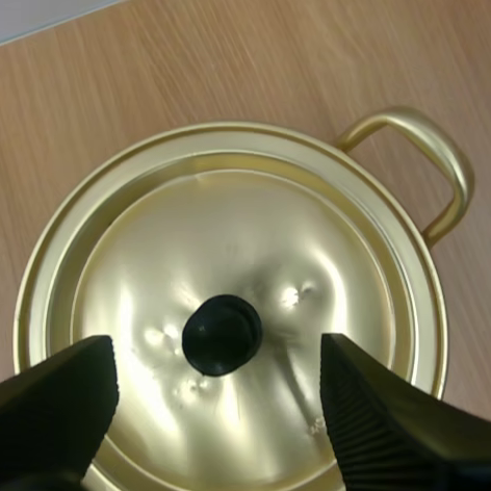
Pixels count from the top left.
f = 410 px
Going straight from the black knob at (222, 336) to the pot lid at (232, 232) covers 1.9 in.
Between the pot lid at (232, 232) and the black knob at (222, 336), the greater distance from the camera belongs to the pot lid.
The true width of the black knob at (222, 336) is 1.2 in.
